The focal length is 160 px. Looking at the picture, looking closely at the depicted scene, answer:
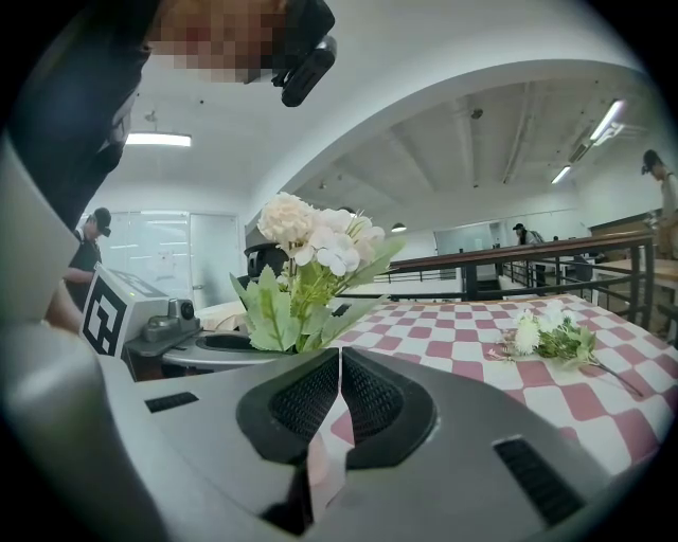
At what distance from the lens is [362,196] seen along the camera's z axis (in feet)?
14.626

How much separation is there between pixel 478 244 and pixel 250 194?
265.25 inches

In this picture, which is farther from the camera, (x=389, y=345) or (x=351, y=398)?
(x=389, y=345)

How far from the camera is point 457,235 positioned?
4805mm

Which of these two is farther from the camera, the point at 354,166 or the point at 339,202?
the point at 339,202

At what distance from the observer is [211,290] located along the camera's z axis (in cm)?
260.7

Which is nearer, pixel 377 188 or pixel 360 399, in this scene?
pixel 360 399

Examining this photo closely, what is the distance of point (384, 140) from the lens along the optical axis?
2589 mm

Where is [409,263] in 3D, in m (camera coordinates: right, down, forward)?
(0.454, -0.041, 1.010)

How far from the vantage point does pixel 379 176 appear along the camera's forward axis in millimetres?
3726

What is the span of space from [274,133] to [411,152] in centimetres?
283.2

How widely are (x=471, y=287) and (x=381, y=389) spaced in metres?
0.912

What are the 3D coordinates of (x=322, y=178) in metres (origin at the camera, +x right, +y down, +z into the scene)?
(-0.421, -2.120, 3.437)

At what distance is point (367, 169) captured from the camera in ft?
11.265

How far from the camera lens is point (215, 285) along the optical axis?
8.749 feet

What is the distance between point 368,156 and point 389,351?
3731mm

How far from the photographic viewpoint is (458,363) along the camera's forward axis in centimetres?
26.5
